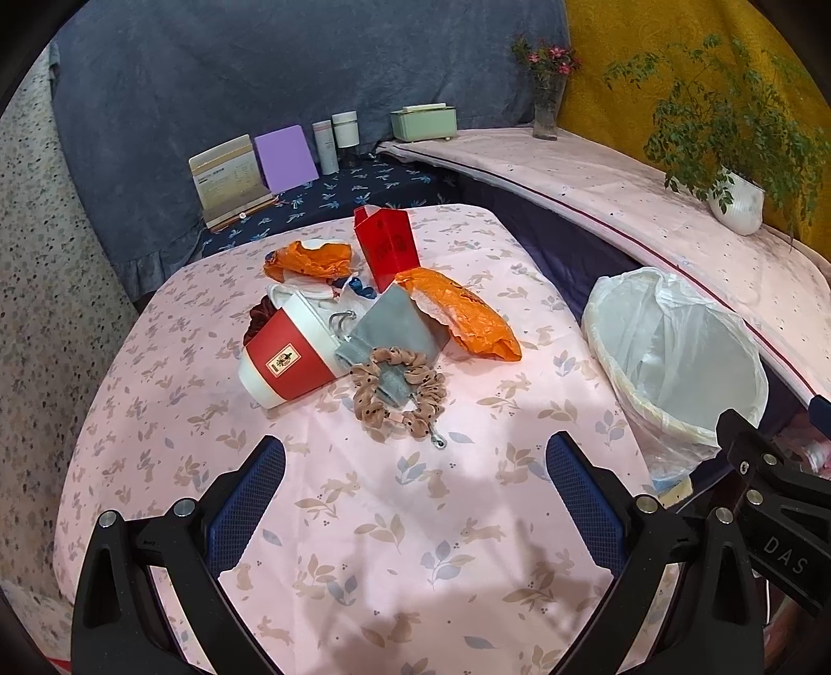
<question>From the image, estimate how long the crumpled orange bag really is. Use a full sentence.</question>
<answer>A ruler laid along the crumpled orange bag would read about 135 mm.</answer>
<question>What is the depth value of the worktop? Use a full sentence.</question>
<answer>Looking through the camera, the worktop is about 202 mm away.</answer>
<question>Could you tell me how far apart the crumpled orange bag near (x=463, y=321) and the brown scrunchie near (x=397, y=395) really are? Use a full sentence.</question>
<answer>Going straight from the crumpled orange bag to the brown scrunchie covers 82 mm.</answer>
